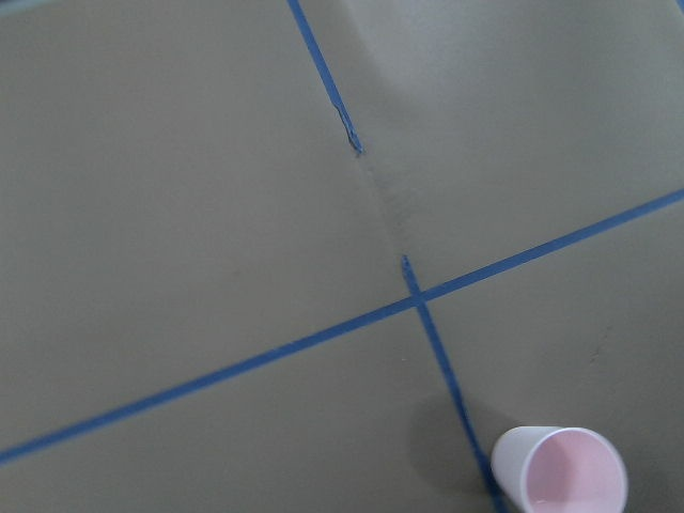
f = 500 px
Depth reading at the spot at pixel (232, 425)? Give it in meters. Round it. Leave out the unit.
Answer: 0.41
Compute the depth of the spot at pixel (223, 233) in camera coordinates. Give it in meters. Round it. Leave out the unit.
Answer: 0.44
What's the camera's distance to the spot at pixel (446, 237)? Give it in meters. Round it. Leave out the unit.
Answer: 0.46
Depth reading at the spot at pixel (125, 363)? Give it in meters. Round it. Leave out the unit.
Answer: 0.41
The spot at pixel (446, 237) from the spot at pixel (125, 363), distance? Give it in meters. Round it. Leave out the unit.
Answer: 0.30
